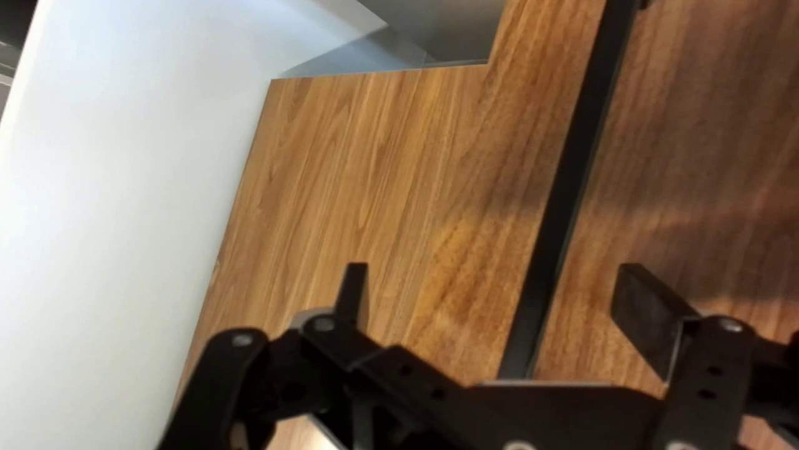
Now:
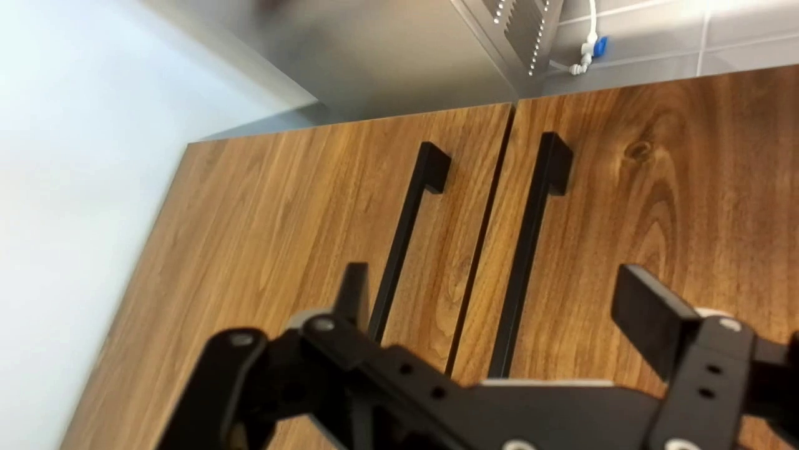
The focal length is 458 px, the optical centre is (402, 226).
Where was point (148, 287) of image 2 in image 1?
[250, 218]
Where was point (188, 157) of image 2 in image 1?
[273, 94]
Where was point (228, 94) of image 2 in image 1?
[304, 25]
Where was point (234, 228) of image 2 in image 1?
[328, 168]
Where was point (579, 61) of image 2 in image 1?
out of view
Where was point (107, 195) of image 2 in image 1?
[205, 133]
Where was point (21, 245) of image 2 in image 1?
[141, 181]
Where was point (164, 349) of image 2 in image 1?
[272, 275]
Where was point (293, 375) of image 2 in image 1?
on the gripper
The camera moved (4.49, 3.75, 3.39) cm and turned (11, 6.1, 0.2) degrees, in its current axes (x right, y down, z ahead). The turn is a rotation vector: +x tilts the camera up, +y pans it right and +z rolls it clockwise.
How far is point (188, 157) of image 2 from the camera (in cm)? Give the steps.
Same point in image 1: (273, 94)
Lens distortion: small
Corrected for the turn = (273, 94) rotated by (-11, -6.1, -0.2) degrees = (224, 183)
Parallax in x = 224 - 188 = 36 px
Pixels from centre = 224 - 402 = -178 px
Depth = (focal length × move right - pixels from centre × move ahead) / parallax = (458 × 4.49 - (-178) × 3.39) / 36 = (2056.42 - (-603.42)) / 36 = 2659.84 / 36 = 73.9 cm
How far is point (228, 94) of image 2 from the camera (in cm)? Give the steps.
Same point in image 1: (304, 25)
Lens distortion: small
Corrected for the turn = (304, 25) rotated by (-11, -6.1, -0.2) degrees = (259, 119)
Parallax in x = 259 - 228 = 31 px
Pixels from centre = 259 - 402 = -143 px
Depth = (focal length × move right - pixels from centre × move ahead) / parallax = (458 × 4.49 - (-143) × 3.39) / 31 = (2056.42 - (-484.77)) / 31 = 2541.19 / 31 = 82.0 cm
